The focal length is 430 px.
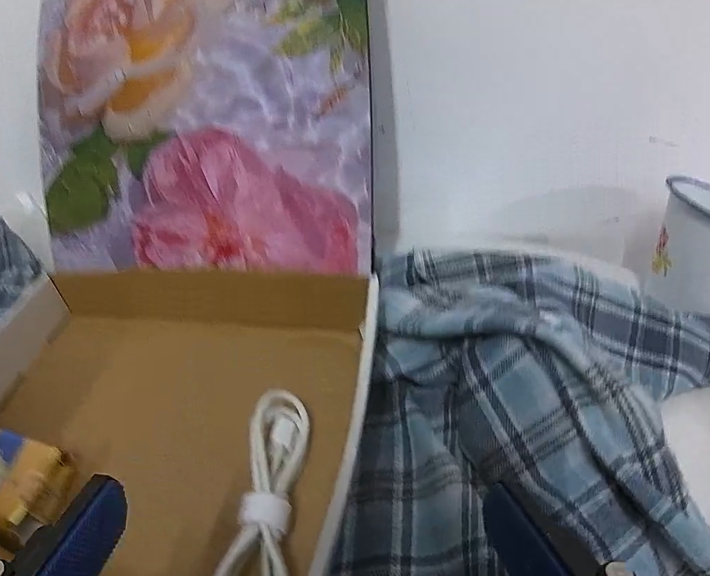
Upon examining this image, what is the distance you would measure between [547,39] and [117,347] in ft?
1.31

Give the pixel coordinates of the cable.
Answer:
(265, 518)

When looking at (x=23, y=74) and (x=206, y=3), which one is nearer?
(x=206, y=3)

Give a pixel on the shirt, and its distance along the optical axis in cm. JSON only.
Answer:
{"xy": [547, 449], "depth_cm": 16.0}

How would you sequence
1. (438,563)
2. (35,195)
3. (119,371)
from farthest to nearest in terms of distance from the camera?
(35,195) > (119,371) > (438,563)

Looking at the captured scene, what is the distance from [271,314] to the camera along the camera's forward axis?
9.69 inches

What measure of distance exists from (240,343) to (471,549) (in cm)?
16.9

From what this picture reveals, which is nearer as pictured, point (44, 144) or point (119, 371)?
point (119, 371)

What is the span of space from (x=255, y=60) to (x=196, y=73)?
0.04m

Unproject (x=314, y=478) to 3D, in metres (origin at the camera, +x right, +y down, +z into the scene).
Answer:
(-0.017, 0.083, 0.173)

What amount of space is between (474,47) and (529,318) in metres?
0.24

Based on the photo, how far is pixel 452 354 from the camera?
0.698ft

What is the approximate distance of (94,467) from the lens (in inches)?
6.80

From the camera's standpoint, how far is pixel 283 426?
184 mm

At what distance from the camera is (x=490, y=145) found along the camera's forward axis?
0.34m

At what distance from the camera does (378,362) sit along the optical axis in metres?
0.23

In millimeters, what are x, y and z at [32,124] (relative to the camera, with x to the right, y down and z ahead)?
(-351, -207, 358)

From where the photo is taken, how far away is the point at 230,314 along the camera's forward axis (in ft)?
0.82

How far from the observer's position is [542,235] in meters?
0.37
